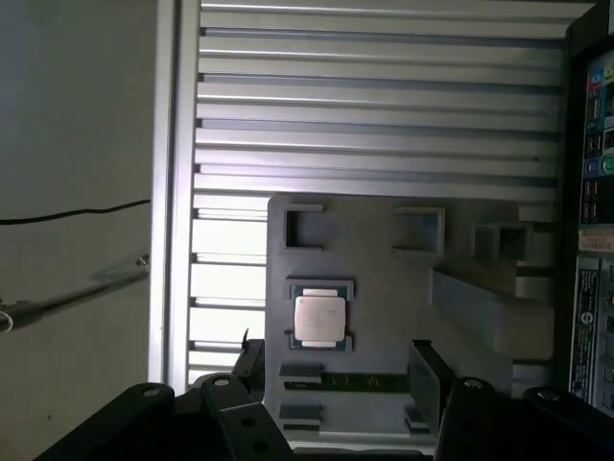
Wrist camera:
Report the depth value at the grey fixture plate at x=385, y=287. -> Somewhere near 33.0 cm.
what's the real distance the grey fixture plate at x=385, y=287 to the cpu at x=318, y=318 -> They're about 6.4 cm apart.
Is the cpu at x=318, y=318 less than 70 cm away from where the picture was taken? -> yes
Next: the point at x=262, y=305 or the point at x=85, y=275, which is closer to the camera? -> I'd say the point at x=262, y=305.
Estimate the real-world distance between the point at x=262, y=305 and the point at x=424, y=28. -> Roughly 28.1 cm in a straight line.
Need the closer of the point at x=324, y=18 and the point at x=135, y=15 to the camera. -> I'd say the point at x=324, y=18.
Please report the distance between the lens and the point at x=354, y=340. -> Approximately 33.2 cm.
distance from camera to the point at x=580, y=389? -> 31.6 cm, roughly.
